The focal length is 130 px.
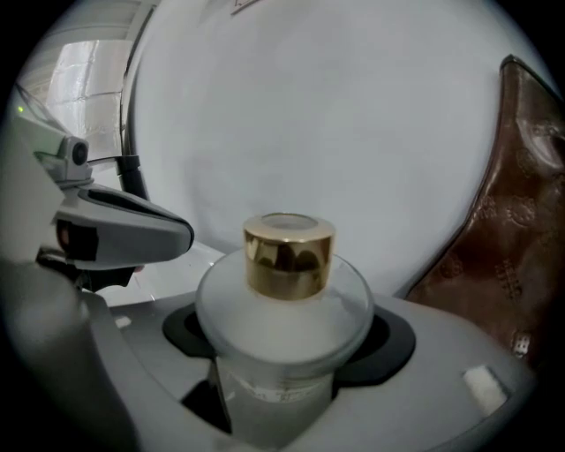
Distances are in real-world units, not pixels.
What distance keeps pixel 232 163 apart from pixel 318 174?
3.90 inches

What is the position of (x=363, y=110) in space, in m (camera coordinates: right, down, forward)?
(0.056, -0.080, 0.070)

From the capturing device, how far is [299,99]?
0.085m

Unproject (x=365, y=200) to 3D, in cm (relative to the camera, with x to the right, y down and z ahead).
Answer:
(6.3, -1.8, 9.4)

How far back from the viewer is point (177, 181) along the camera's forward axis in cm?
22.0

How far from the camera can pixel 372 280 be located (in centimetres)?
11.3

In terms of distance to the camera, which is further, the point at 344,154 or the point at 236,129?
the point at 236,129

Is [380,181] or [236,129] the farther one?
[236,129]

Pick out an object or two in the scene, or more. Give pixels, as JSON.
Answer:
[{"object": "bottle", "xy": [281, 319]}]

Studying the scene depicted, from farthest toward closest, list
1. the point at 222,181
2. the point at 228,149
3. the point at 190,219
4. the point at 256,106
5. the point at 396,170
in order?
1. the point at 190,219
2. the point at 222,181
3. the point at 228,149
4. the point at 256,106
5. the point at 396,170

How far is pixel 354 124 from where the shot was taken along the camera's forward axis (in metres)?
0.077

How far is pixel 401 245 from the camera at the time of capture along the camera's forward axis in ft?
0.298

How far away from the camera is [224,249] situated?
0.207 metres

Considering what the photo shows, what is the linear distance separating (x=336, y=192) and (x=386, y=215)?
0.044 m

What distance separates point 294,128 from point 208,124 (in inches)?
4.80

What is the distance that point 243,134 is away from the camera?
0.121 metres

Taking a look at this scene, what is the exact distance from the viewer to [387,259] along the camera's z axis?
0.329 ft
